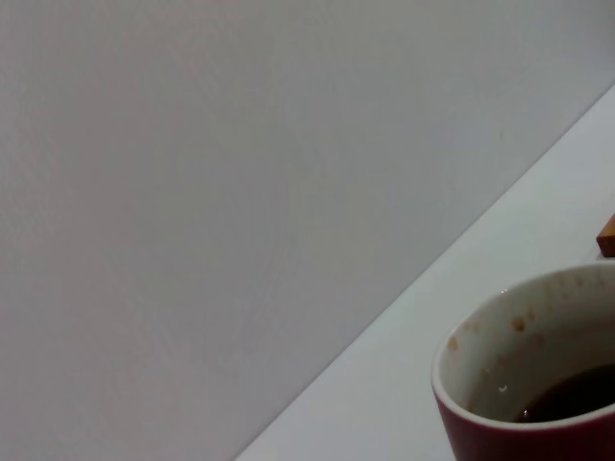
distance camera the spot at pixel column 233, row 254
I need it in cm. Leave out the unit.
39.4
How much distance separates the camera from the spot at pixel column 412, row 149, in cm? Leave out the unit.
48.5
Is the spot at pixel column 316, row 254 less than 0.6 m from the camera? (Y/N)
Y
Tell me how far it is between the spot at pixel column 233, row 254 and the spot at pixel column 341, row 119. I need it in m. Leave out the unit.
0.136
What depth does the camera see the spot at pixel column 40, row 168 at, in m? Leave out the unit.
0.328
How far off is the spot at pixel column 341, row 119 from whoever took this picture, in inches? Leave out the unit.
17.5
